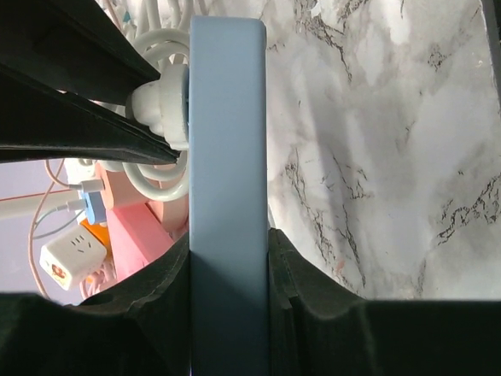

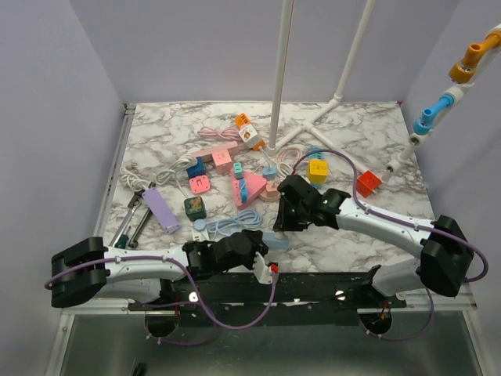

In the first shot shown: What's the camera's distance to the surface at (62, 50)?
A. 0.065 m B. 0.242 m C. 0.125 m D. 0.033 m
C
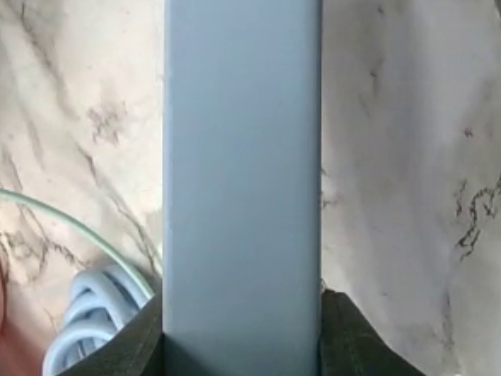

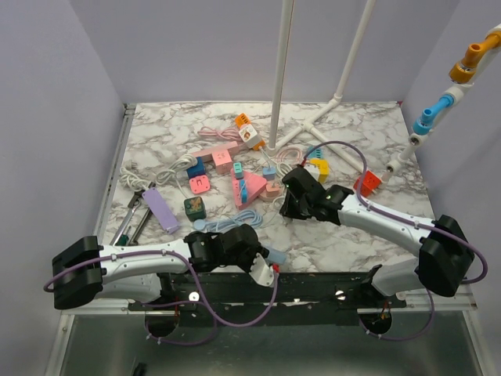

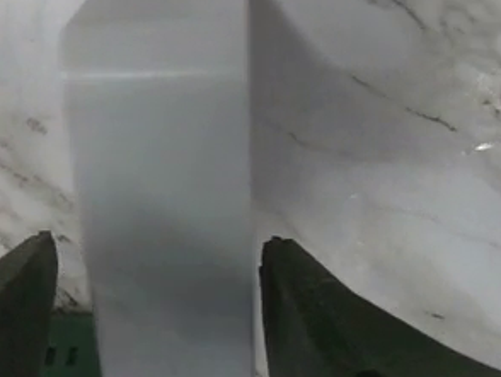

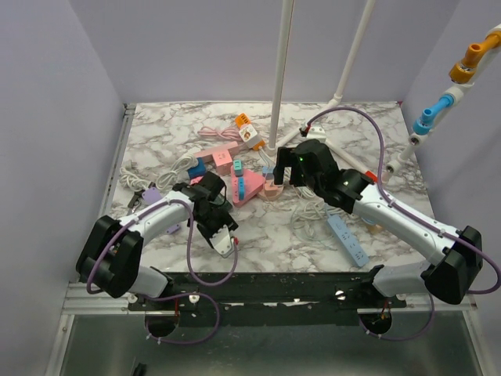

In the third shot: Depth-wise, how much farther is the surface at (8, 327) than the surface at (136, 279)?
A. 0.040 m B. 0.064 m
B
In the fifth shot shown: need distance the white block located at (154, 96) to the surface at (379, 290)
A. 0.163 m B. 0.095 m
B
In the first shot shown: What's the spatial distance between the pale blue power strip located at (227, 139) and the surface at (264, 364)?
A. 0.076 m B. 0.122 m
A
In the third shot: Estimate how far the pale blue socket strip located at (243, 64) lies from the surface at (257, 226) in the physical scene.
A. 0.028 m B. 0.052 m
A
